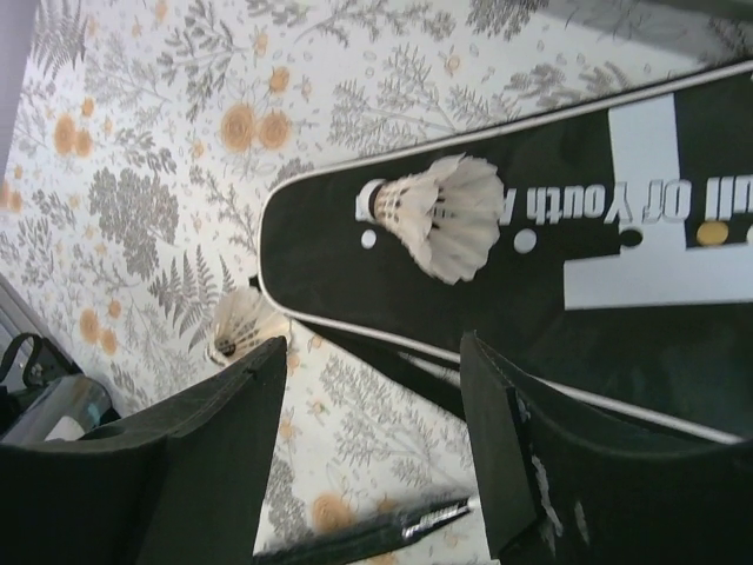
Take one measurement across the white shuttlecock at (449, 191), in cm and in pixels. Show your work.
Actual size ≈ 5.8 cm
Opposite edges: (407, 247), (476, 158)
Size in the image = √((476 - 407)² + (247 - 158)²) = 113 px
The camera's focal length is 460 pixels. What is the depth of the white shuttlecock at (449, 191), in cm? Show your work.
Distance = focal length · actual size / size in the image = 460 · 5.8 / 113 = 23.6 cm
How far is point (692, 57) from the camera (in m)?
0.23
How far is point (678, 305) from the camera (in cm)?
21.5
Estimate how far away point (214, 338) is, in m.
0.35
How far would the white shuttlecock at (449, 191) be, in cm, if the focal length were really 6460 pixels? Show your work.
Distance = focal length · actual size / size in the image = 6460 · 5.8 / 113 = 331.6 cm
